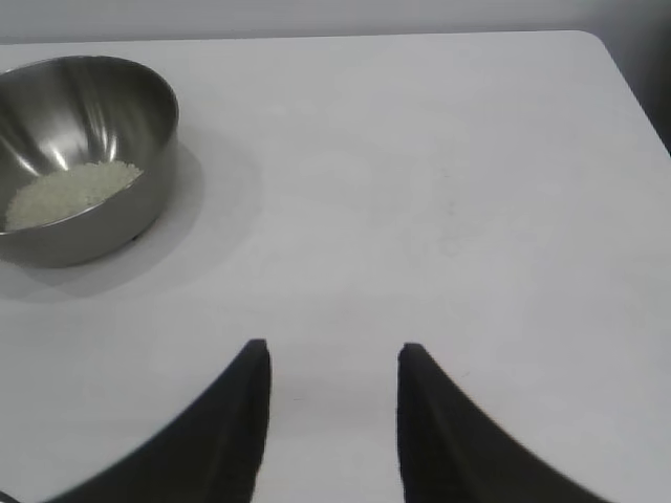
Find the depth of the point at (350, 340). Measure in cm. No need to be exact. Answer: 31 cm from the camera.
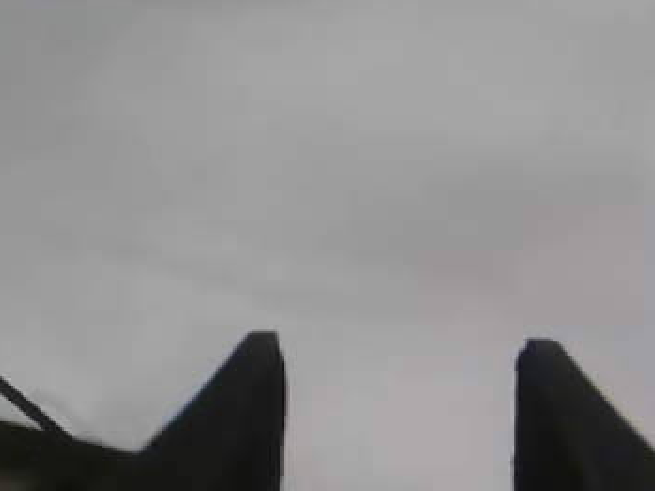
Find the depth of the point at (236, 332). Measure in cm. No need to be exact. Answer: 33 cm from the camera.
